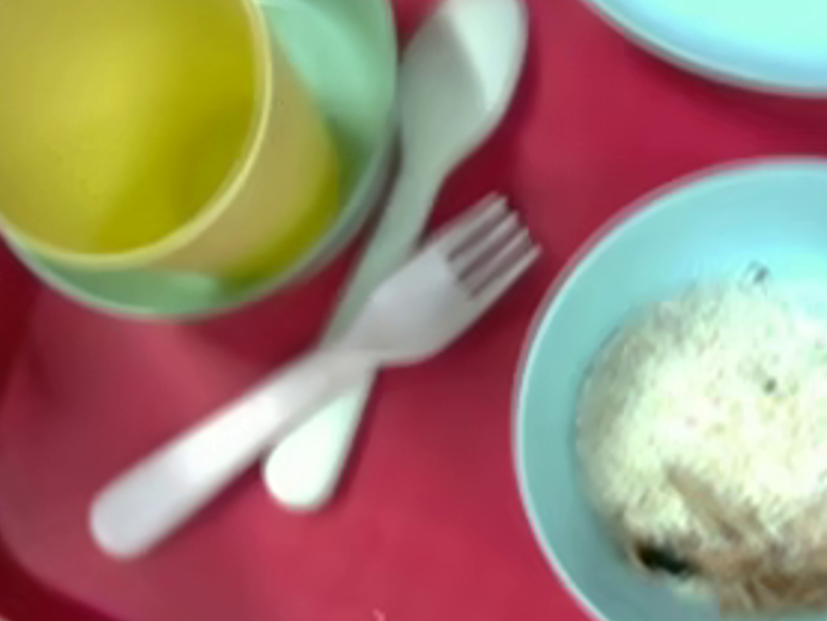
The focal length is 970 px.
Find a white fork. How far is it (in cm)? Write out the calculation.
Location: (428, 303)
Edge pixels: (102, 550), (524, 226)
Size in pixels = √((524 − 102)² + (550 − 226)²) = 532 px
True size ≈ 15.7 cm
Distance = focal length × true size ÷ size in pixels = 970 × 15.7 ÷ 532 = 28.6 cm
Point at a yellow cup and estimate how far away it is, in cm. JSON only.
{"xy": [129, 117], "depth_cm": 23.9}
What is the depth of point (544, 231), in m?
0.271
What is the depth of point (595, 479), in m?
0.249
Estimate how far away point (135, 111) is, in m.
0.239
